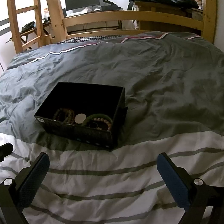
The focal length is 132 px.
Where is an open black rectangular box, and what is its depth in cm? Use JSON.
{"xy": [118, 106], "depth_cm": 23.8}
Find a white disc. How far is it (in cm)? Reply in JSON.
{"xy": [80, 118], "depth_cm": 31.0}
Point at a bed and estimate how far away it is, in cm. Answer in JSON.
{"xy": [167, 82], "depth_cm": 33.2}
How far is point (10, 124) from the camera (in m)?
0.31
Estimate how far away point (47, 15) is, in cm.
156.3
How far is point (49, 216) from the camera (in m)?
0.18
